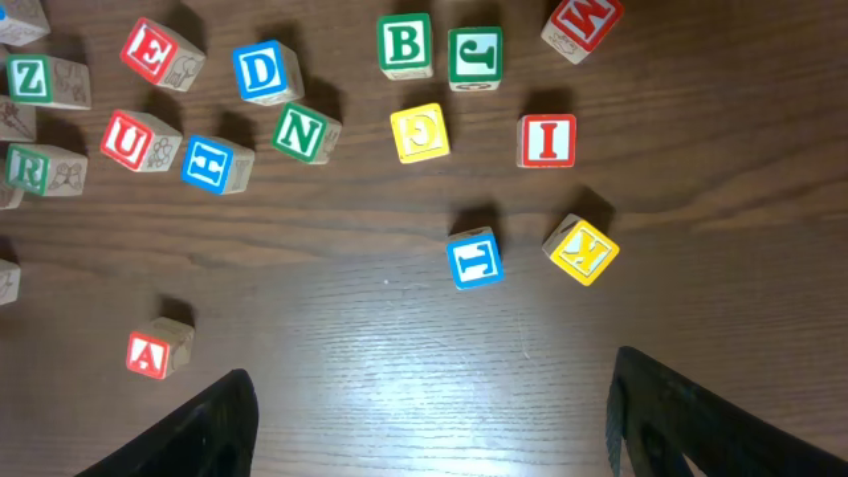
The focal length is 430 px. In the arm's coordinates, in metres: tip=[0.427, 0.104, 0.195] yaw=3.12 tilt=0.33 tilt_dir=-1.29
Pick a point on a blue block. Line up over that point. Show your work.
Blue block: at (472, 252)
Spot straight below the gripper: (449, 260)
Offset right in the picture: about 0.014 m
Offset up in the picture: about 0.005 m
Picture right, in the arm's axes = (cos(yaw), sin(yaw)) = (cos(3.12), sin(3.12)) = (-1.000, 0.022)
Picture up, in the arm's axes = (-sin(yaw), cos(yaw)) = (-0.022, -1.000)
Move = offset right * picture right + offset up * picture up = 0.014 * (-1.000, 0.022) + 0.005 * (-0.022, -1.000) = (-0.014, -0.005) m
New position = tip + move = (0.427, 0.104) + (-0.014, -0.005) = (0.413, 0.099) m
Length of the move = sqrt((-0.014)^2 + (-0.005)^2) = 0.015 m
Lined up before the move (within 0.02 m)? 0.015 < 0.02, so yes
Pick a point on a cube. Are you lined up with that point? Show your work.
Cube: at (578, 247)
Spot straight below the gripper: (449, 260)
Offset right in the picture: about 0.077 m
Offset up in the picture: about 0.011 m
Picture right, in the arm's axes = (cos(yaw), sin(yaw)) = (cos(3.12), sin(3.12)) = (-1.000, 0.022)
Picture up, in the arm's axes = (-sin(yaw), cos(yaw)) = (-0.022, -1.000)
Move = offset right * picture right + offset up * picture up = 0.077 * (-1.000, 0.022) + 0.011 * (-0.022, -1.000) = (-0.077, -0.009) m
New position = tip + move = (0.427, 0.104) + (-0.077, -0.009) = (0.350, 0.095) m
Length of the move = sqrt((-0.077)^2 + (-0.009)^2) = 0.078 m
Lined up (within 0.02 m)? 0.078 >= 0.02, so no
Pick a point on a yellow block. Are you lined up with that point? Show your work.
Yellow block: at (419, 130)
Spot straight below the gripper: (449, 260)
Offset right in the picture: about -0.019 m
Offset up in the picture: about 0.079 m
Picture right, in the arm's axes = (cos(yaw), sin(yaw)) = (cos(3.12), sin(3.12)) = (-1.000, 0.022)
Picture up, in the arm's axes = (-sin(yaw), cos(yaw)) = (-0.022, -1.000)
Move = offset right * picture right + offset up * picture up = -0.019 * (-1.000, 0.022) + 0.079 * (-0.022, -1.000) = (0.017, -0.079) m
New position = tip + move = (0.427, 0.104) + (0.017, -0.079) = (0.444, 0.025) m
Length of the move = sqrt(0.017^2 + (-0.079)^2) = 0.081 m
Lined up (within 0.02 m)? 0.081 >= 0.02, so no
